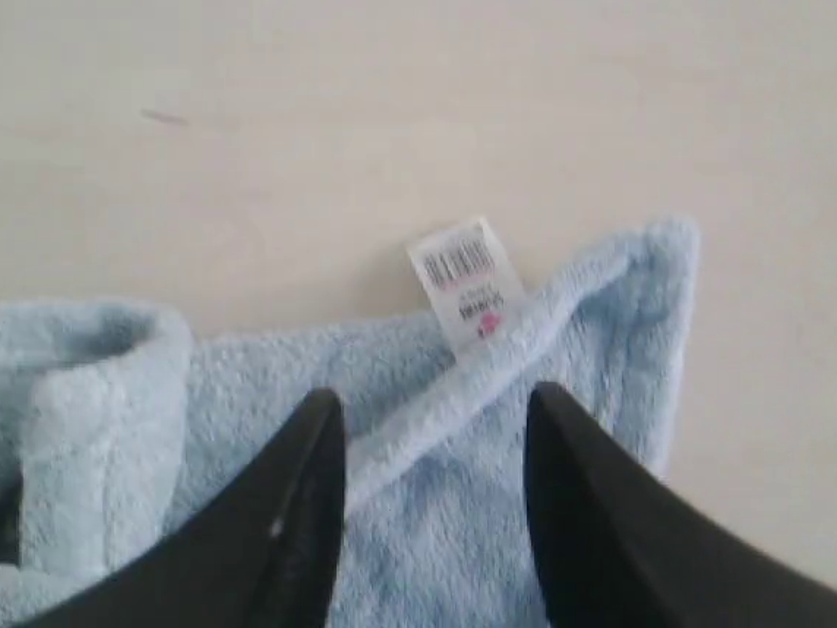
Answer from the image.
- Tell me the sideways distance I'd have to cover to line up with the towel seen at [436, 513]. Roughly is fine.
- right by 2 mm
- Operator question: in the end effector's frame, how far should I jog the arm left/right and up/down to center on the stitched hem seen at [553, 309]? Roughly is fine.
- right by 39 mm, down by 26 mm
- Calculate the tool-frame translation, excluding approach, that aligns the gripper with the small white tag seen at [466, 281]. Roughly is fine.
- right by 12 mm, down by 20 mm
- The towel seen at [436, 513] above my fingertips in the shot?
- no
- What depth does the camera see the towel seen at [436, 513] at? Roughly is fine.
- 216 mm
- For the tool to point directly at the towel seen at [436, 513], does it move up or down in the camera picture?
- down
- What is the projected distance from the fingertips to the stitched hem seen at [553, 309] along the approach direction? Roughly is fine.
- 104 mm
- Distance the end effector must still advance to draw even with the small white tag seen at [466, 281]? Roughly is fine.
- 112 mm
